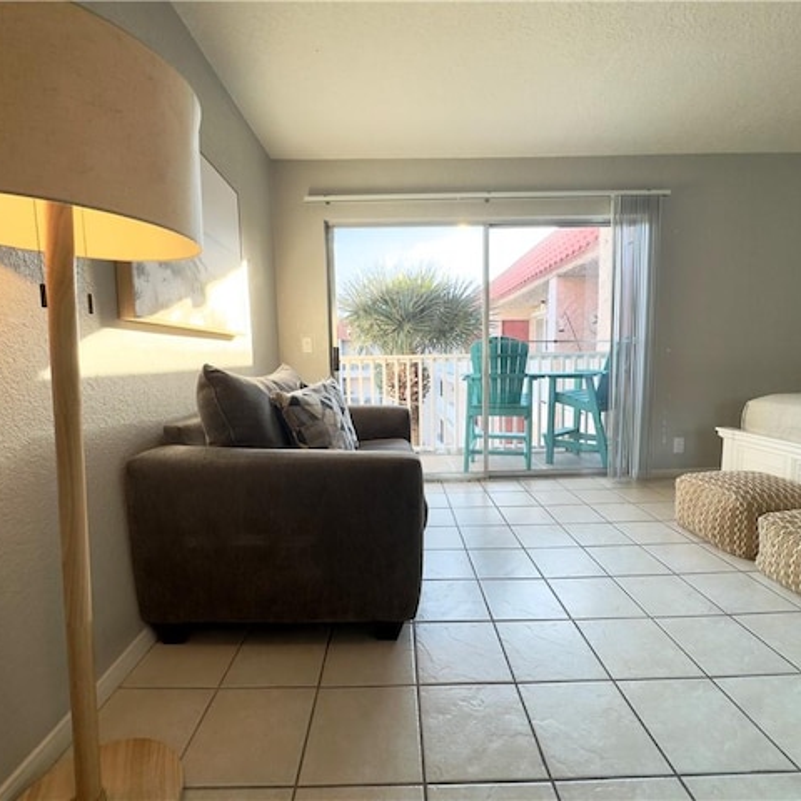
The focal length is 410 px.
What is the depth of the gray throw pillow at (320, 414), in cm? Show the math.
Endpoints: (328, 378), (346, 450)
Physical span ≈ 28.2 cm
Span in pixels = √((346 − 328)² + (450 − 378)²) = 74 px
Distance = focal length × physical span ÷ span in pixels = 410 × 28.2 ÷ 74 = 156.2 cm
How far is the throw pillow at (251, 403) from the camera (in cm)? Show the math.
Endpoints: (196, 385), (303, 385)
Physical span ≈ 34.8 cm
Span in pixels = 303 − 196 = 107 px
Distance = focal length × physical span ÷ span in pixels = 410 × 34.8 ÷ 107 = 133.3 cm
